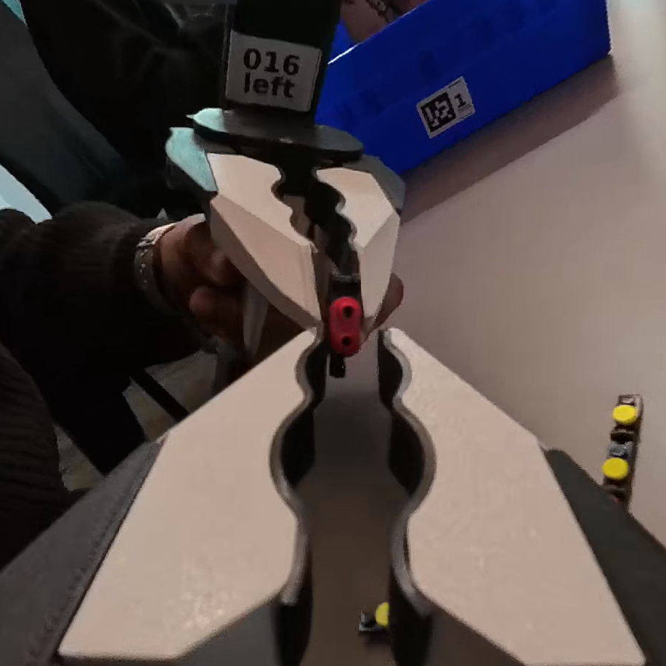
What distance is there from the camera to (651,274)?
266mm

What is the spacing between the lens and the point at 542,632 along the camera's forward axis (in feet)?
0.21

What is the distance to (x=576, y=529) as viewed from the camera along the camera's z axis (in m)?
0.08

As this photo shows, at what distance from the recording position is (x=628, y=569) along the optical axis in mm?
70

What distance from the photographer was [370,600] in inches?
8.37

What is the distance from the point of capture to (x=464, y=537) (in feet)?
0.25

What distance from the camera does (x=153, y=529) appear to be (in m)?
0.08

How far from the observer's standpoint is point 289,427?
9.8 centimetres
